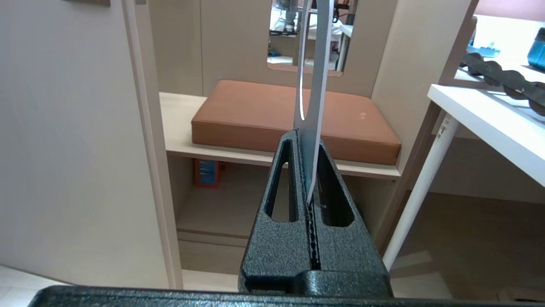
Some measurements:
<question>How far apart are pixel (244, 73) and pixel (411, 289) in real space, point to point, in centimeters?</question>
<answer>110.4 cm</answer>
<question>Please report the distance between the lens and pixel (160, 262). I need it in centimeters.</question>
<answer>75.1 cm</answer>
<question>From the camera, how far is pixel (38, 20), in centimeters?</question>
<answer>47.0 cm</answer>
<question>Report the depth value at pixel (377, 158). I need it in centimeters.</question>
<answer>92.5 cm</answer>
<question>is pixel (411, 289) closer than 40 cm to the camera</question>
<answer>no</answer>
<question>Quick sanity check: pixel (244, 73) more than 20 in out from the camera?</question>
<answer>yes</answer>
